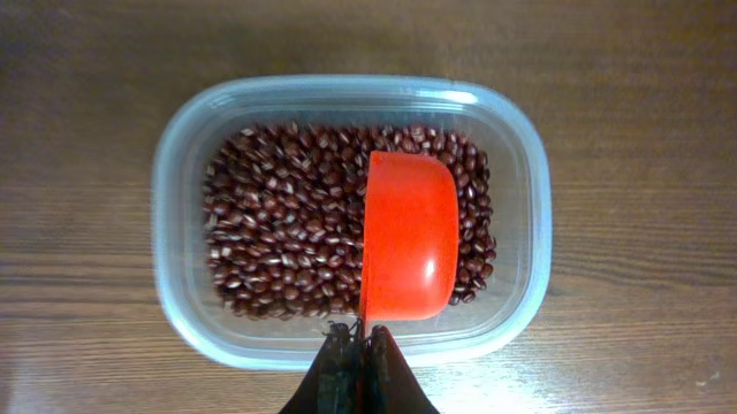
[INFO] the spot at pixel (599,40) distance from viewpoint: 240 millimeters
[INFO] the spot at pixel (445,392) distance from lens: 227 millimeters
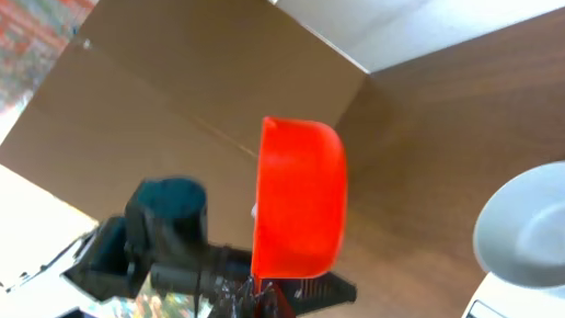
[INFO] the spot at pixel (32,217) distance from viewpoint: 1708 millimeters
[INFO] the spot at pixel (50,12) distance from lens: 1682 millimeters
